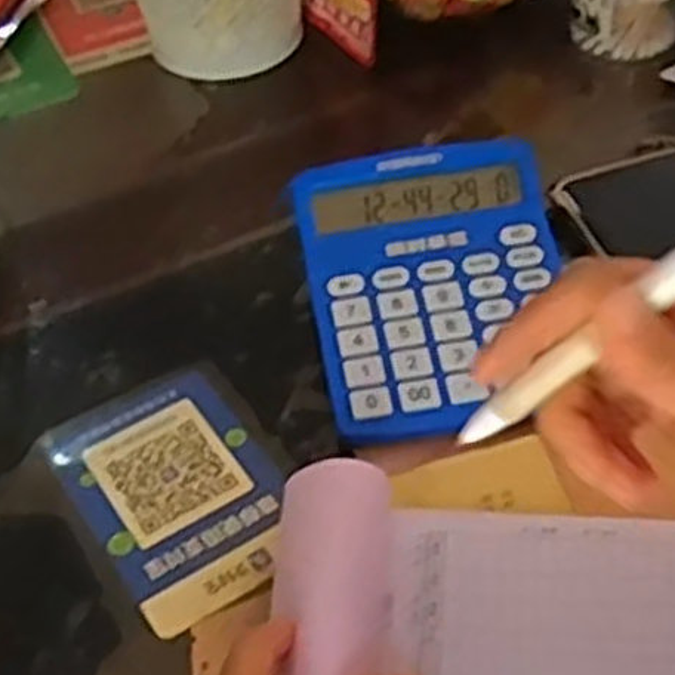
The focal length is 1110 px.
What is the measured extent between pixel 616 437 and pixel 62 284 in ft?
1.086

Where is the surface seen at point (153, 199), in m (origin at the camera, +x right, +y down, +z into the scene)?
(-0.101, -0.075, 0.619)

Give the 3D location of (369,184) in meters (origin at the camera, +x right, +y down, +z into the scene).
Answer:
(0.016, -0.074, 0.550)

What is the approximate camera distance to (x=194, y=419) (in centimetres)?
50.7

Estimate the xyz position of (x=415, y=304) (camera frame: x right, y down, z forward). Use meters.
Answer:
(0.036, -0.015, 0.515)

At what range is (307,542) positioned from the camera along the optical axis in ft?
1.395

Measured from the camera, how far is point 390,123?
72.6cm

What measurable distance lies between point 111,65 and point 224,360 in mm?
274

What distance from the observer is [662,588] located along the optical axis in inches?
16.72

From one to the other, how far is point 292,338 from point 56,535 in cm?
14.4

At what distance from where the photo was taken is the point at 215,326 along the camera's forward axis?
1.800 feet

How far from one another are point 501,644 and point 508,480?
0.244ft

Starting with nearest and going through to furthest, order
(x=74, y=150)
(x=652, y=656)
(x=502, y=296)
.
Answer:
1. (x=652, y=656)
2. (x=502, y=296)
3. (x=74, y=150)

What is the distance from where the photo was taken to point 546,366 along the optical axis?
334mm

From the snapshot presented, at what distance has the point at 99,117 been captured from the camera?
67.8cm

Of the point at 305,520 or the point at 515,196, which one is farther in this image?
the point at 515,196

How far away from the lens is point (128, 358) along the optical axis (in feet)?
1.769

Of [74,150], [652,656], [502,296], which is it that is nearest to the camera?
[652,656]

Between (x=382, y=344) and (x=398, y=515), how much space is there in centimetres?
9.0

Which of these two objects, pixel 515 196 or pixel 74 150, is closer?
pixel 515 196

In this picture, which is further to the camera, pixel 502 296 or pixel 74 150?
pixel 74 150

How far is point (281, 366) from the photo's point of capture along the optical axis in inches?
20.67

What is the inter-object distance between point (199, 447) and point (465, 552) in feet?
0.433
